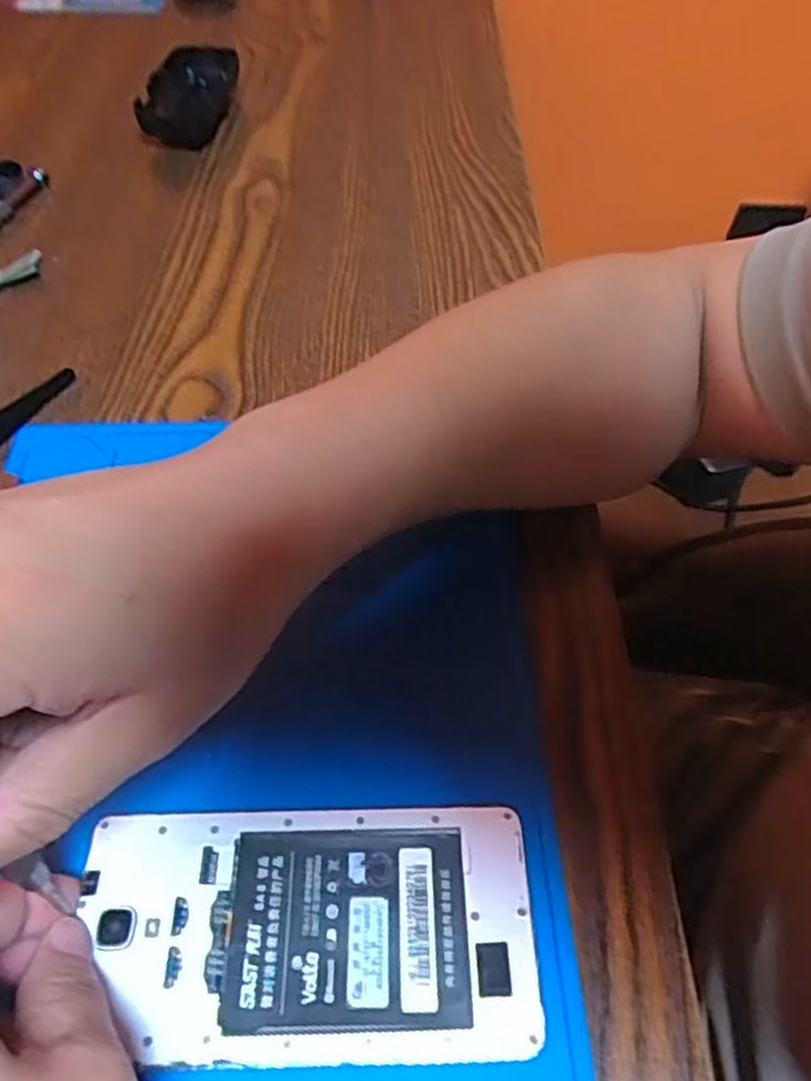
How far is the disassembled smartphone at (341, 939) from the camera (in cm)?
22.9
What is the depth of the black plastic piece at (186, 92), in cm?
54.0
